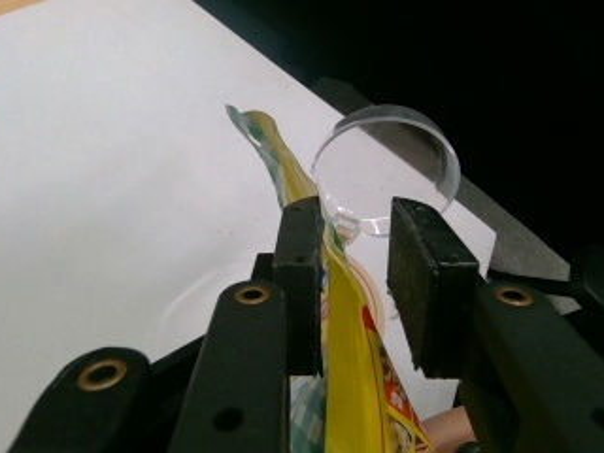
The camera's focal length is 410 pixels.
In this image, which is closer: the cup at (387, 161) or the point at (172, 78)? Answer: the cup at (387, 161)
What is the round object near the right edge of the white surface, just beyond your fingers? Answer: It looks like a clear, see-through plastic cup or container with a round rim.
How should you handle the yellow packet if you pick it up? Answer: I should grip it gently but firmly, because the thin, flexible packaging could crumple, tear or slip.
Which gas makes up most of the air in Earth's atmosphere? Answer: Nitrogen
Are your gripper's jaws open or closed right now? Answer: My gripper's jaws are open, with a gap between them.
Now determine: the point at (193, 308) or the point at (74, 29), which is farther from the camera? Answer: the point at (74, 29)
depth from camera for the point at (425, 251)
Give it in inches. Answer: 3.1 inches
